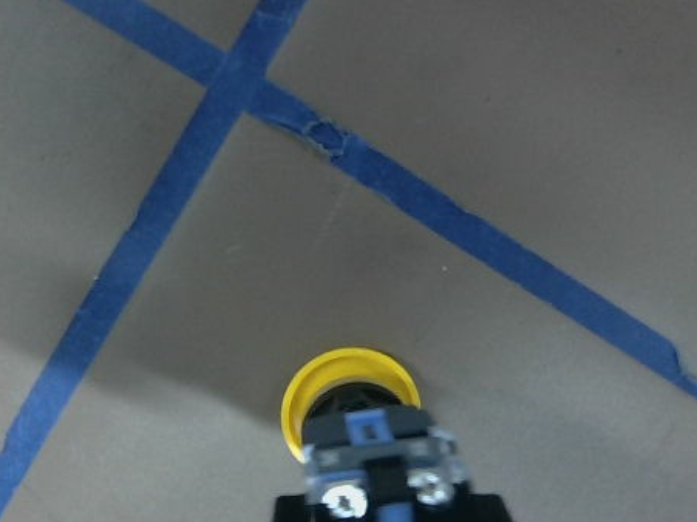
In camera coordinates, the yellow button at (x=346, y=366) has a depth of 19.8 cm.
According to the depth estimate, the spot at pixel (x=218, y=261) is 19.2 cm from the camera.
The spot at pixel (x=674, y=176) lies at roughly 20.0 cm from the camera.
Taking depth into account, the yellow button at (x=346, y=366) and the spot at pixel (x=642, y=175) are 9.7 cm apart.
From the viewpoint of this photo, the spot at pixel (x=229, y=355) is 19.7 cm away.
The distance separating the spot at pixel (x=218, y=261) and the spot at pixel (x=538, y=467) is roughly 11.2 cm.
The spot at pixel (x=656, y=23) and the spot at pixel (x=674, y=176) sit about 4.1 cm from each other.
